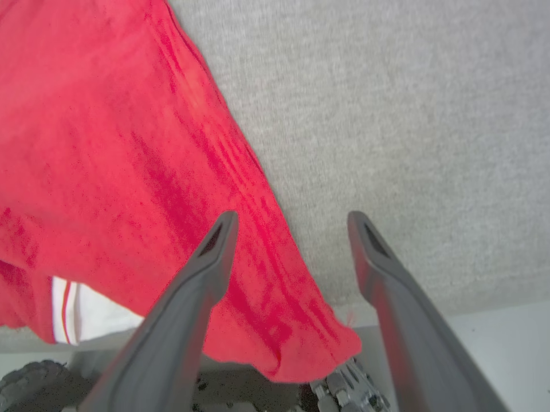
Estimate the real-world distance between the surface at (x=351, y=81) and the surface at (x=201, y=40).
9.3 cm
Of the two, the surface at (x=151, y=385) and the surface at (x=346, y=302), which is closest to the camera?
the surface at (x=151, y=385)
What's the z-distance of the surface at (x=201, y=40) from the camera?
16.7 cm
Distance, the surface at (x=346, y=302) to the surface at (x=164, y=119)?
15.2 cm
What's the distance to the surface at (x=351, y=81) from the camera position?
15.4 cm
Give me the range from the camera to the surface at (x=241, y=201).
16.0 cm
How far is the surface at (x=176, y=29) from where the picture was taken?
16.7 cm
